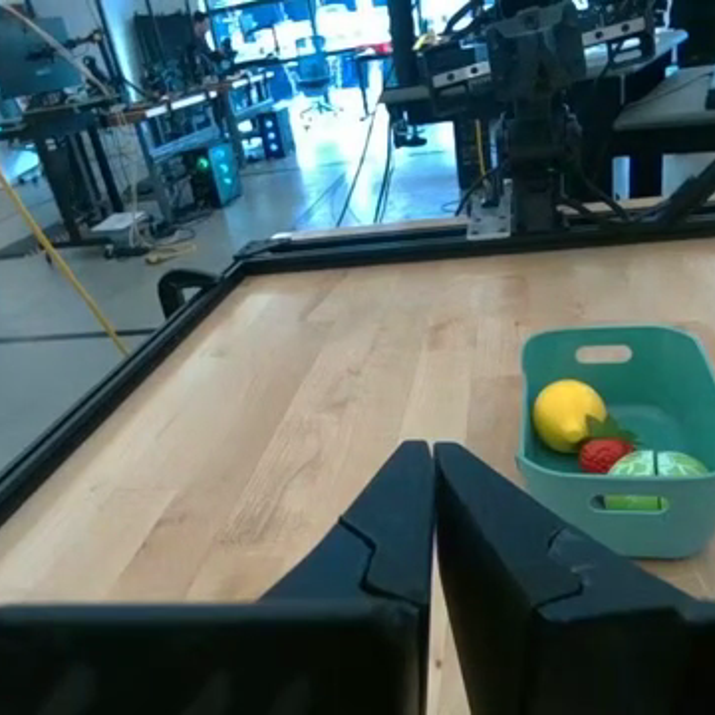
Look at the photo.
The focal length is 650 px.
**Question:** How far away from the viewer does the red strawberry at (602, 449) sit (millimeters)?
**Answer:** It's roughly 344 millimetres from the lens.

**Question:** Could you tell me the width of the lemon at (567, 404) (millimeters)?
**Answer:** roughly 39 millimetres

